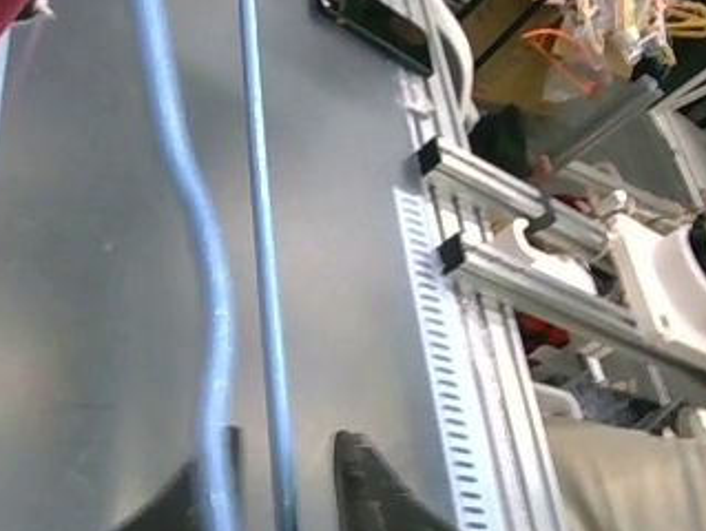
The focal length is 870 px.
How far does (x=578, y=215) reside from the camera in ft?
2.979

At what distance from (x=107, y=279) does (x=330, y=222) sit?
0.706 feet

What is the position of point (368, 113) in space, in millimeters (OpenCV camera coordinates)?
(13, -135, 785)

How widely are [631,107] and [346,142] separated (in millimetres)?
1148

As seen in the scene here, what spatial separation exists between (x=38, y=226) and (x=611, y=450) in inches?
28.62

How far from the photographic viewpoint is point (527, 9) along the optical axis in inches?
94.12

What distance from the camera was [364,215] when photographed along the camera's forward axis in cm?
69.8

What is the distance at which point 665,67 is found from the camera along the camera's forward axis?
9.934 feet

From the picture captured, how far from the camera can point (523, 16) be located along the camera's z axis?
2410 mm

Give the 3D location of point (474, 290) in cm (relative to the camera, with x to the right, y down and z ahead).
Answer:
(10.4, 2.3, 74.8)

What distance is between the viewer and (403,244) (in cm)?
71.3

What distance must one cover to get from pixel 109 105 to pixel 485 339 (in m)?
0.352

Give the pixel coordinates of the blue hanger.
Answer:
[175,155]

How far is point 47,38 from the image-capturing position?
22.32 inches

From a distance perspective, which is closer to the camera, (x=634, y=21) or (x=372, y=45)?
(x=372, y=45)

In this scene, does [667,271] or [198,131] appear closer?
[198,131]

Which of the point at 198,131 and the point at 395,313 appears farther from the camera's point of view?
the point at 395,313

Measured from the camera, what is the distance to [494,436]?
65.9 cm
